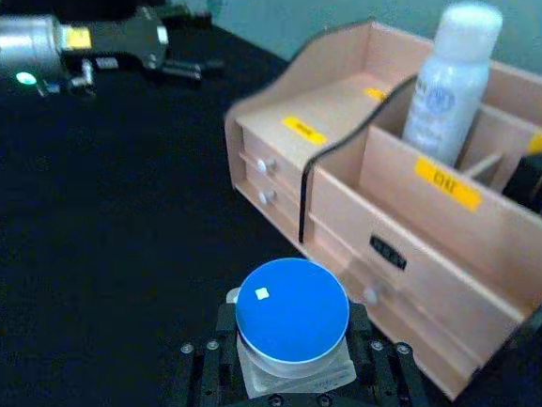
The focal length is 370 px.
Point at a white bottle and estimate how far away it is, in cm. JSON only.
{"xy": [453, 74], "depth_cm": 23.5}
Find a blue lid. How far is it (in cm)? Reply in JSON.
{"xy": [292, 308], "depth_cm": 15.2}
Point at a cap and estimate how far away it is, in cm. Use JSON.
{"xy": [470, 26], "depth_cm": 21.8}
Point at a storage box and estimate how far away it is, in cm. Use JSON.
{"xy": [319, 194], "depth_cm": 28.4}
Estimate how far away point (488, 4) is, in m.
0.373
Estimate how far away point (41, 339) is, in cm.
27.0
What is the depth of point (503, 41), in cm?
37.7
